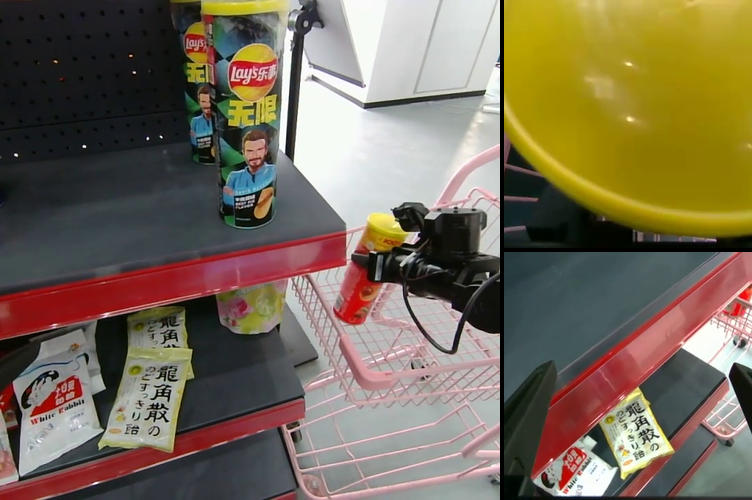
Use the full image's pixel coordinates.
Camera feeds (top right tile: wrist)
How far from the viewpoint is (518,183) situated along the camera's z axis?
0.383 metres

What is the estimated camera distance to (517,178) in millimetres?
386

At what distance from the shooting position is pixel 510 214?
0.368 m

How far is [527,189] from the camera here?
0.376 meters
